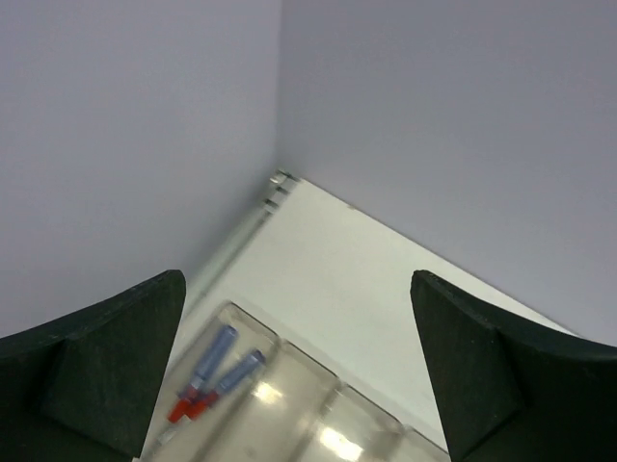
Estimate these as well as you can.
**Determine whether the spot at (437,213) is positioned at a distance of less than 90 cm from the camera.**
Yes.

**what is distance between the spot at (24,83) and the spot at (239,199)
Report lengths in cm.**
About 33.5 cm.

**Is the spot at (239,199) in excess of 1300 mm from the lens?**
No.

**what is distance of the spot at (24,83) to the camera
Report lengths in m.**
About 0.209 m.

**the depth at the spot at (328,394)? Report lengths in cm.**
About 44.5 cm.

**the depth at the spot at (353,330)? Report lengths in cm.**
About 48.2 cm.

